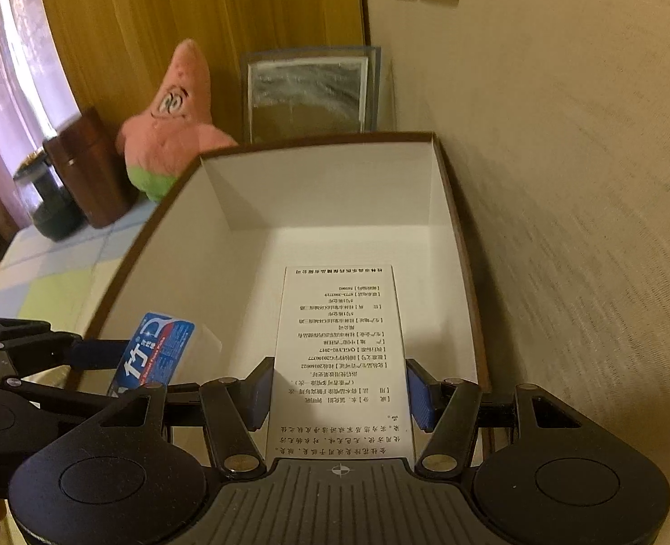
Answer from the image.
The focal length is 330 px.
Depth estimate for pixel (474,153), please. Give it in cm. 22.9 centimetres.
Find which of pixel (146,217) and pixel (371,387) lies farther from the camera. Pixel (146,217).
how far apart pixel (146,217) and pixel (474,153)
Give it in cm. 47.6 centimetres.
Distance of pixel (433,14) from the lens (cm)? 21.8 centimetres.
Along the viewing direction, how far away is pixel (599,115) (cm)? 9.7 centimetres.
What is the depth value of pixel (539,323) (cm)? 17.8 centimetres.
